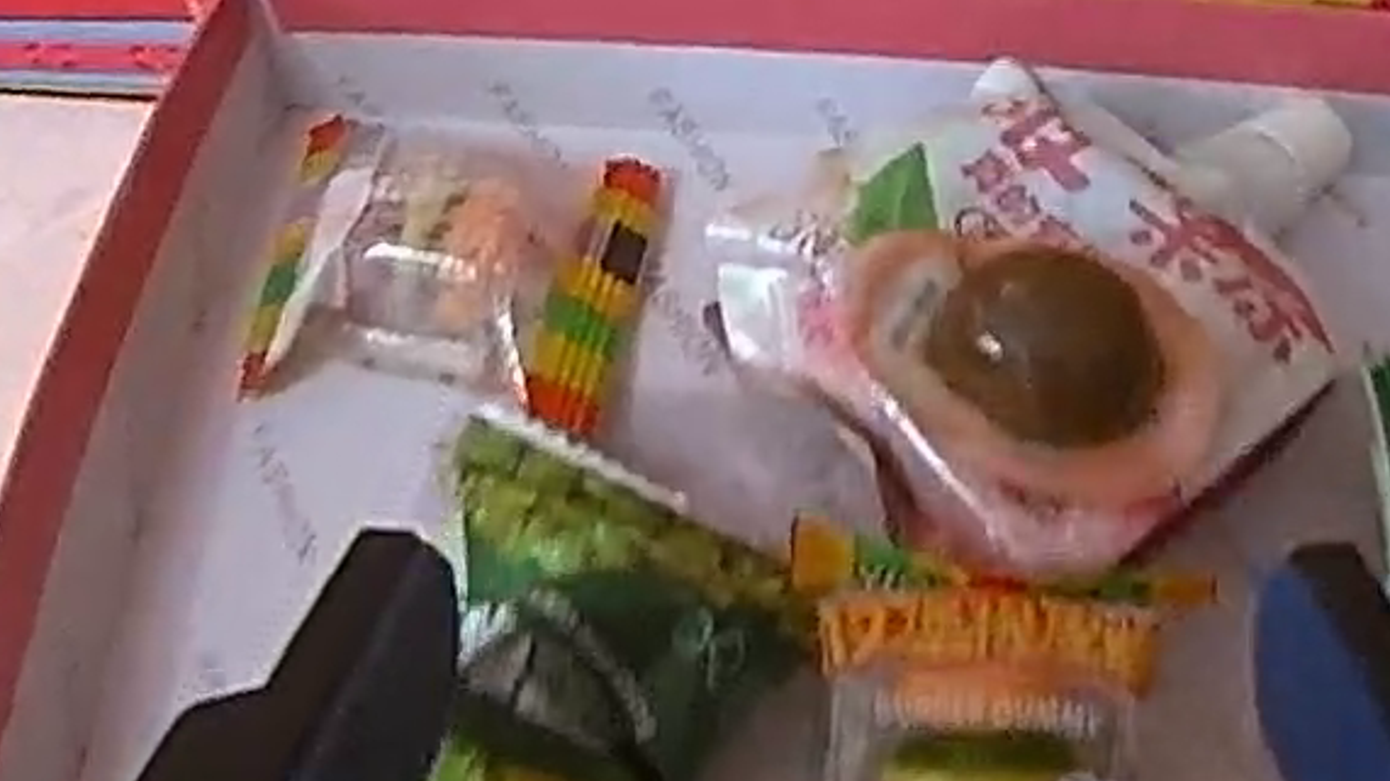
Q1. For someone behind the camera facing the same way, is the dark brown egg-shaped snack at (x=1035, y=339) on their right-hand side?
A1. yes

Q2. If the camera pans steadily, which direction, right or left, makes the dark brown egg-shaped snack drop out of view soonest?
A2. left

